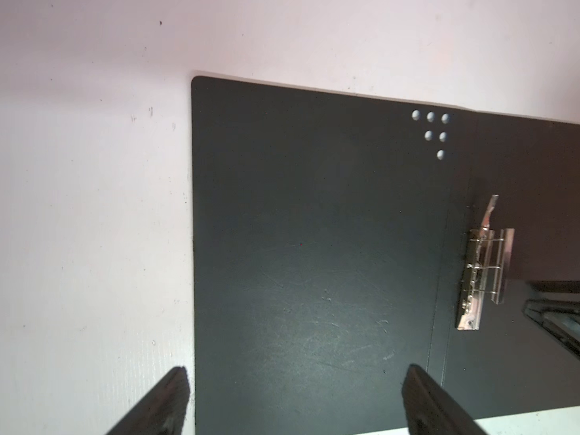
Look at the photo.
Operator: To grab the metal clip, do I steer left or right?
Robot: Right.
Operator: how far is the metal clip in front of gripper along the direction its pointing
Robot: Approx. 16.4cm.
